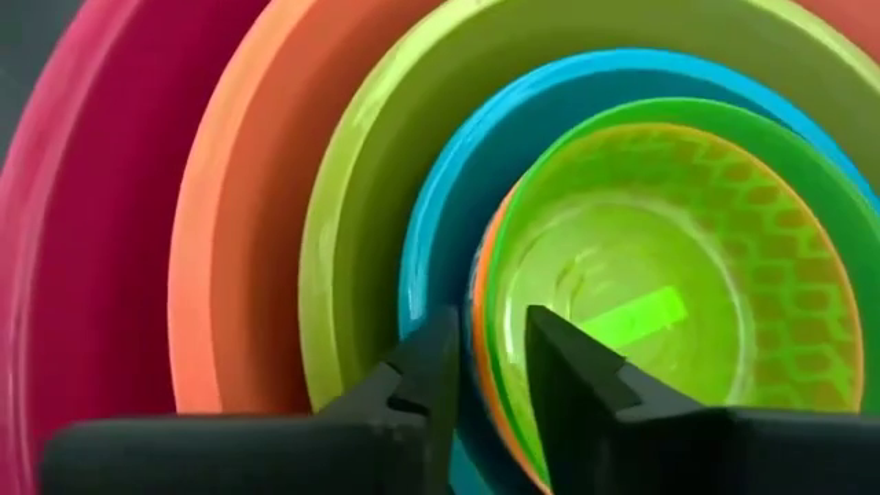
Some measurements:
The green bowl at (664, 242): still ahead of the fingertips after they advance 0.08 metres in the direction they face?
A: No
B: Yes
A: No

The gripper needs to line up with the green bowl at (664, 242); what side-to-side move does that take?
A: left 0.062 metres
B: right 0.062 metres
B: right 0.062 metres

